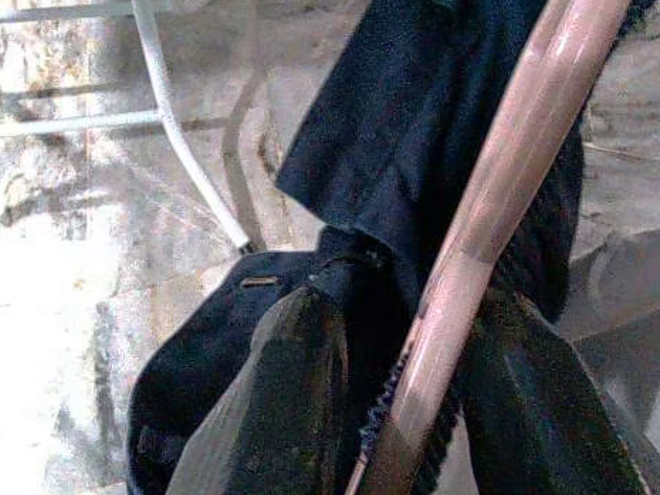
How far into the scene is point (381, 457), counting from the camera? Approx. 7.7 cm.
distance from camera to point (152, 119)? Approx. 83.6 cm.
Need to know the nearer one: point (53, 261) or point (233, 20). Point (53, 261).
